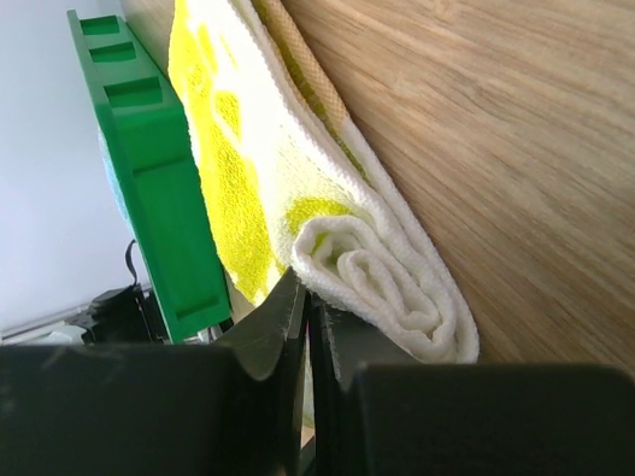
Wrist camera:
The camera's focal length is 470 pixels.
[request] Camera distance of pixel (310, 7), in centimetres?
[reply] Measured from the camera, pixel (310, 7) is 12.5 centimetres away.
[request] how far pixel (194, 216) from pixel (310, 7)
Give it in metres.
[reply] A string stretched from pixel (194, 216) to pixel (310, 7) would measure 0.273 metres.
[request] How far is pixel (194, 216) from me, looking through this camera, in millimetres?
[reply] Pixel (194, 216) appears at a camera distance of 377 millimetres.
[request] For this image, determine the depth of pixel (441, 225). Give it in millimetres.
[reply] Seen from the camera, pixel (441, 225) lies at a depth of 102 millimetres.
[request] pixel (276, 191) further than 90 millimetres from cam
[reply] yes
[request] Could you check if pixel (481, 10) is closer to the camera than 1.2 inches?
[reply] no
